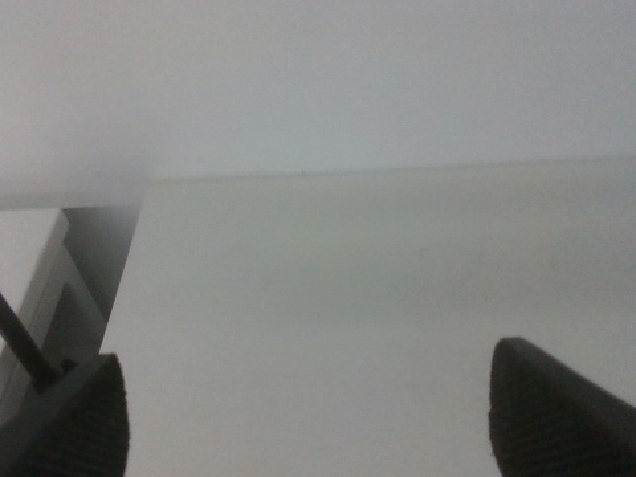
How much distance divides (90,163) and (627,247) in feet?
1.803

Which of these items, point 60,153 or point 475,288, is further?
point 60,153

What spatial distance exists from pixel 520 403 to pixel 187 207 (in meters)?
0.569

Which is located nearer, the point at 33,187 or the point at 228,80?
the point at 228,80

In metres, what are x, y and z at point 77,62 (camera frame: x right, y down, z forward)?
(-0.231, -0.168, 0.569)

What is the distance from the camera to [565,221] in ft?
1.975

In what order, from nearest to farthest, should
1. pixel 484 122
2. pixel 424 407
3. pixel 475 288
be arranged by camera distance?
pixel 424 407
pixel 475 288
pixel 484 122

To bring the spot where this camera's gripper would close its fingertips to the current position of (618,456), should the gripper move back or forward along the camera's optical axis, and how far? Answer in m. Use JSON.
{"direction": "back", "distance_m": 0.039}

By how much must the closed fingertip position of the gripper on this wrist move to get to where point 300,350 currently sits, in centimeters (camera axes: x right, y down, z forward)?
(-1.4, 6.3, 38.5)

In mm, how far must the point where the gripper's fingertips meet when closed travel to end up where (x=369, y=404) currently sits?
363

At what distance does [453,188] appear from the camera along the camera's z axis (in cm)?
64.3

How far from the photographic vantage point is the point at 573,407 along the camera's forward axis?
0.299 ft

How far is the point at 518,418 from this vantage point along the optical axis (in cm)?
10.9

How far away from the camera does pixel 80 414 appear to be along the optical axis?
3.72 inches

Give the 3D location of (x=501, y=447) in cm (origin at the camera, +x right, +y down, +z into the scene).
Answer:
(3.5, 4.0, 11.7)

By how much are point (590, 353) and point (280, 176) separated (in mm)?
353

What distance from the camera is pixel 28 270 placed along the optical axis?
0.585m

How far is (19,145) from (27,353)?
0.244 m

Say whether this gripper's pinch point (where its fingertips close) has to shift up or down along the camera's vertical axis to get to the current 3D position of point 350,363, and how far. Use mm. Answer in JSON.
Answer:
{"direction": "down", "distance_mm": 71}

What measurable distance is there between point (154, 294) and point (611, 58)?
1.590ft

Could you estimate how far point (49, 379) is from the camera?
543 millimetres

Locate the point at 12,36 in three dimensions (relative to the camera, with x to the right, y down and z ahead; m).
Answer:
(-0.284, -0.188, 0.551)

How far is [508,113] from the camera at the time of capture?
2.041 ft

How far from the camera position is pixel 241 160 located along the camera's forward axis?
25.62 inches

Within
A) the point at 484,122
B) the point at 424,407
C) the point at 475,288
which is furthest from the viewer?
the point at 484,122

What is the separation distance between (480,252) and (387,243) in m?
0.087

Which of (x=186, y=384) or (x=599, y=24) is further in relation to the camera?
(x=599, y=24)
